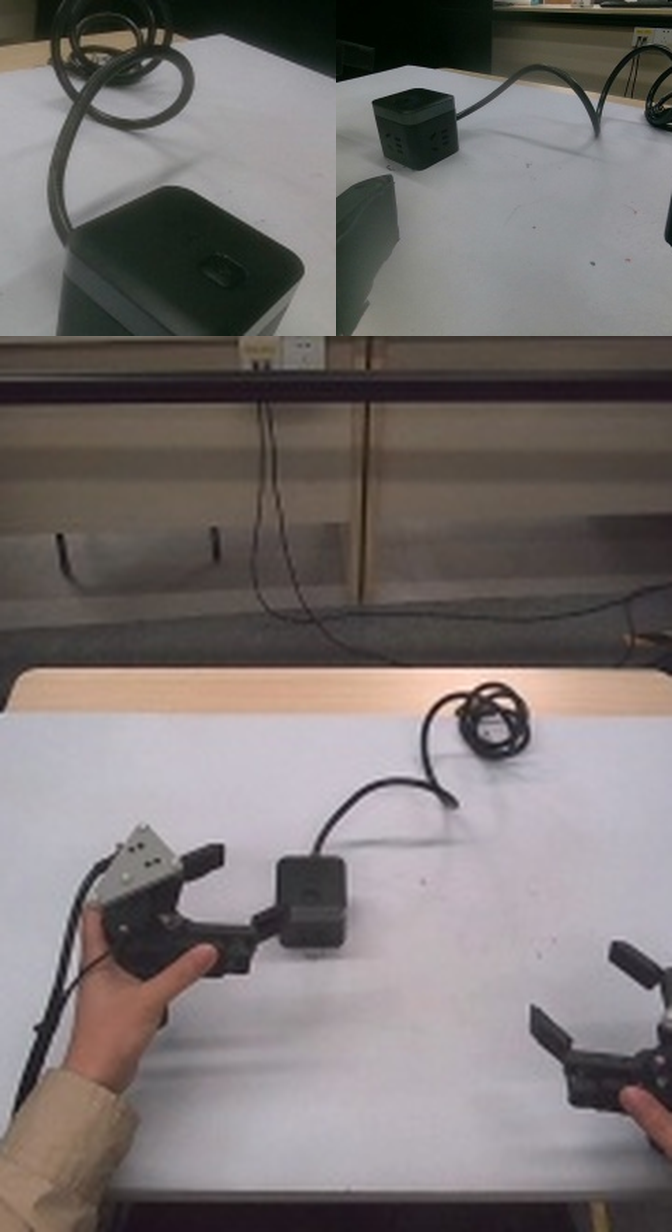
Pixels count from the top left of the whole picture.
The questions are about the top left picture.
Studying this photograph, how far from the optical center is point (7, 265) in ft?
0.676

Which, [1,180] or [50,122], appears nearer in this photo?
[1,180]

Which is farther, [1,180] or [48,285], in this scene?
[1,180]

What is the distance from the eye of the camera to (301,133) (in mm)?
397

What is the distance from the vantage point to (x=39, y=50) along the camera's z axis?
1.626 feet

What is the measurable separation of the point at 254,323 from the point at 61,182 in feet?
0.366

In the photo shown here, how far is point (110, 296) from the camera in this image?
0.135 meters

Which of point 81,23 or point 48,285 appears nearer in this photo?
point 48,285

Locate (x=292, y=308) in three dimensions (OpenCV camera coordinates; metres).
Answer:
(0.056, 0.064, 0.223)

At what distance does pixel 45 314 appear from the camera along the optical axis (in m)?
0.188

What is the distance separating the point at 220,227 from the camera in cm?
16.5

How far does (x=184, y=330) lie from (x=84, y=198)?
14.8cm

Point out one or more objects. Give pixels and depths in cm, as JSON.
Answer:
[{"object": "black cube power socket", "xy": [171, 308], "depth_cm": 12.8}]

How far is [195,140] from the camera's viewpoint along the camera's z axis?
0.349 metres

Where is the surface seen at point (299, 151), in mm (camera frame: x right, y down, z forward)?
(96, -12, 369)

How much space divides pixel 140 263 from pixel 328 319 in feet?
0.399

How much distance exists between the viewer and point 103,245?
5.67 inches

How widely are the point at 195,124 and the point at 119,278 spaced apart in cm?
24.7
